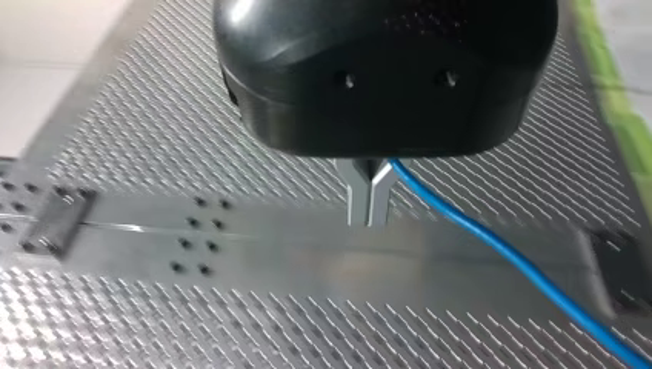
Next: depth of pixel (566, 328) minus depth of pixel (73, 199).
-102 mm

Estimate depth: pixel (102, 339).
451 mm

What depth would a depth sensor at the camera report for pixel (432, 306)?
472 mm

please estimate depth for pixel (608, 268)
498 mm

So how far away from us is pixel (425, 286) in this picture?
487 mm

